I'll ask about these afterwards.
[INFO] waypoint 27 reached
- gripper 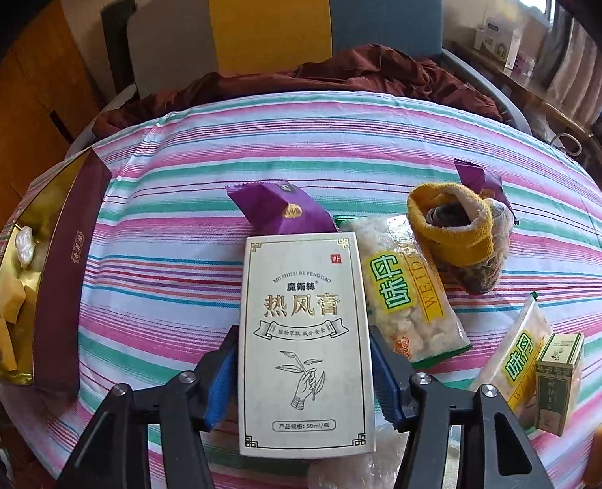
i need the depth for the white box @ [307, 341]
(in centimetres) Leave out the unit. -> 8.9
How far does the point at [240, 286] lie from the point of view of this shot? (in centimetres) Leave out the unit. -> 15.2
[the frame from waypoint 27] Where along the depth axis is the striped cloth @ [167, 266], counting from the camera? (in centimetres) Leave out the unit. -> 16.2
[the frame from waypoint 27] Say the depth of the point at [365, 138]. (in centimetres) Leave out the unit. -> 22.2
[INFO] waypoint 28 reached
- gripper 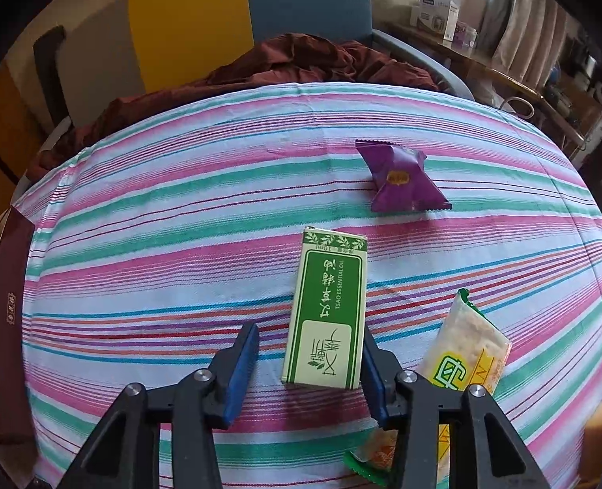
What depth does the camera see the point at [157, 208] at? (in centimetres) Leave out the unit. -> 16.1
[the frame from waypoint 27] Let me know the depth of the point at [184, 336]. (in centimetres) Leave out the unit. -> 13.5
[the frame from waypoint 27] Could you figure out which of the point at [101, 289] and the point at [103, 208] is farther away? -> point at [103, 208]
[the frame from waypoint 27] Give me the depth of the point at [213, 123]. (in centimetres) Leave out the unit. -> 25.9
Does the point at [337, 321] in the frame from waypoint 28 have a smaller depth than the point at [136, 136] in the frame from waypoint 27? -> Yes.
